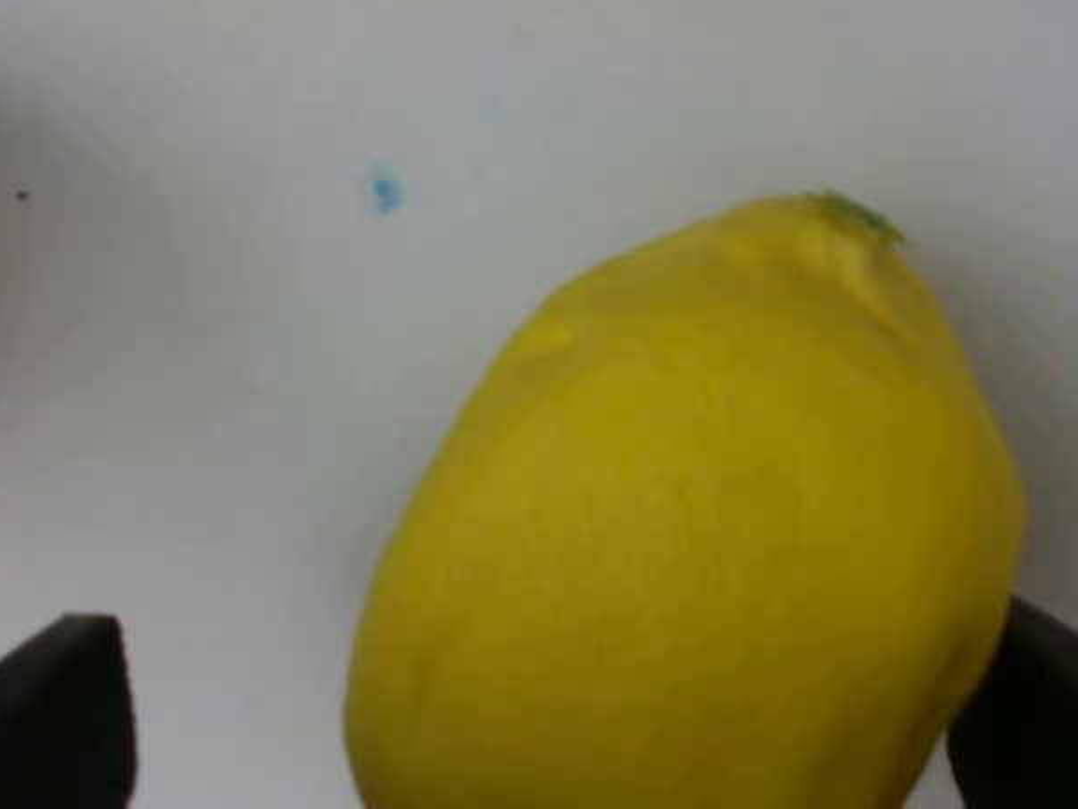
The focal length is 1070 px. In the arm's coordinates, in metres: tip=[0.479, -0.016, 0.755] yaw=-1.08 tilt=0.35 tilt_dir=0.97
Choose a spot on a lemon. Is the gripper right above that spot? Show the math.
Lemon: pixel (704, 550)
Going straight down, the gripper lands at: (548, 664)
Gap right in the picture ≈ 0.017 m
Gap up in the picture ≈ 0.018 m
Picture right, in the arm's axes = (cos(yaw), sin(yaw)) = (cos(-1.08), sin(-1.08)) = (0.471, -0.882)
Picture up, in the arm's axes = (-sin(yaw), cos(yaw)) = (0.882, 0.471)
Move = gap right · picture right + gap up · picture up = 0.017 · (0.471, -0.882) + 0.018 · (0.882, 0.471) = (0.024, -0.007) m
Goal = tip + move = (0.479, -0.016) + (0.024, -0.007) = (0.503, -0.023) m
Length of the move = √(0.024² + (-0.007)²) = 0.025 m
Lined up (within 0.02 m)? 0.025 ≥ 0.02, so no
